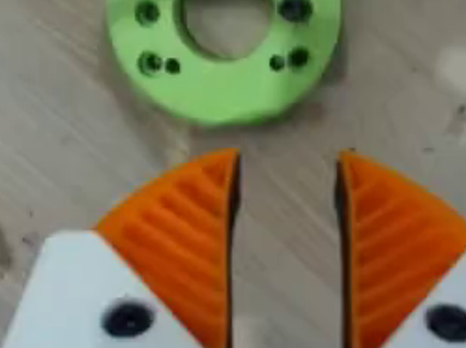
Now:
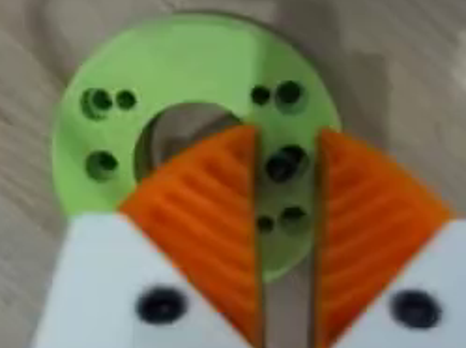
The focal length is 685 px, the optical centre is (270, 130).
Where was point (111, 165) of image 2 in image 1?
[154, 15]
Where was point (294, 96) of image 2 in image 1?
out of view
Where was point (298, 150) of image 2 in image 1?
[305, 1]
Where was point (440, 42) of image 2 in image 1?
out of view
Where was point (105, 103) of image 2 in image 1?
out of view
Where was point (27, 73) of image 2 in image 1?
out of view
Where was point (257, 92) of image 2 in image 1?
out of view
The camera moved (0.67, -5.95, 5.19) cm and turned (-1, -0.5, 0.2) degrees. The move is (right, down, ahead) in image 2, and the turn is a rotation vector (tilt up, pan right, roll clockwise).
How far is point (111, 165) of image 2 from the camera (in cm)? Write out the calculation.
Same point in image 1: (154, 15)
Lens distortion: small
Without the rotation = (154, 15) rotated by (1, 0.5, -0.2) degrees = (159, 3)
Disparity in y = 3 - 165 = -162 px
Pixels from centre = 3 - 130 = -127 px
Depth = (focal length * move down - pixels from centre * move ahead) / disparity = (685 * (-5.95) - (-127) * 5.19) / (-162) = (-4075.75 - (-659.13)) / (-162) = -3416.62 / (-162) = 21.1 cm
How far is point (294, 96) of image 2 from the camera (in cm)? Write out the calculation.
Same point in image 1: out of view, so can't triangulate
Estimated depth ~ 20.4 cm
